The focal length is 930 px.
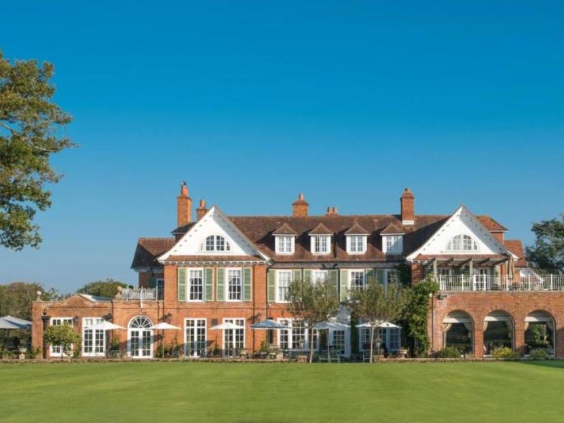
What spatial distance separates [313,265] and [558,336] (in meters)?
12.6

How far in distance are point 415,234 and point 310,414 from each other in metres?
30.4

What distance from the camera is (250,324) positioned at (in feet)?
149

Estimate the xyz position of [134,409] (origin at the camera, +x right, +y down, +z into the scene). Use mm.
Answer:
(-3017, 4066, 19267)

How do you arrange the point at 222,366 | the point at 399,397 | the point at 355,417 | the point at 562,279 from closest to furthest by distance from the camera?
the point at 355,417, the point at 399,397, the point at 222,366, the point at 562,279

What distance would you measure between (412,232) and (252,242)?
8.35 m

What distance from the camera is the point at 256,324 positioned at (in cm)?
4307

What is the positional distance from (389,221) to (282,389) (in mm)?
27002

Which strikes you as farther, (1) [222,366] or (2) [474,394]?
(1) [222,366]

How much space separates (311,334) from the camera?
42.0 meters

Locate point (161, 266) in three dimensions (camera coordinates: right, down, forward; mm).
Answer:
(-6357, 2898, 49435)

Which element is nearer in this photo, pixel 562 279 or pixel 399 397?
pixel 399 397

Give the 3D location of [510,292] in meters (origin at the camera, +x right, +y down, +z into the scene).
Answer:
(10.63, 3.80, 43.00)

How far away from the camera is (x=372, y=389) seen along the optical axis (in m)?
23.2

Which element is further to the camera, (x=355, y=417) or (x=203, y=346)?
(x=203, y=346)

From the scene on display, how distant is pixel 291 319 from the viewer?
46.5 metres

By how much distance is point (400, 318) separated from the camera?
43.1m

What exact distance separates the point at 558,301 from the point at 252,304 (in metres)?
14.7

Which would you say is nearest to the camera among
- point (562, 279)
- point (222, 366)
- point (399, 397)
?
point (399, 397)

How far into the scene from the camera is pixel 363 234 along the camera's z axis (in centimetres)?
4764

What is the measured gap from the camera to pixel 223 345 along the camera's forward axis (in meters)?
46.0

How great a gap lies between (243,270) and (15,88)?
58.9 ft

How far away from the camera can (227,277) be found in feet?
152
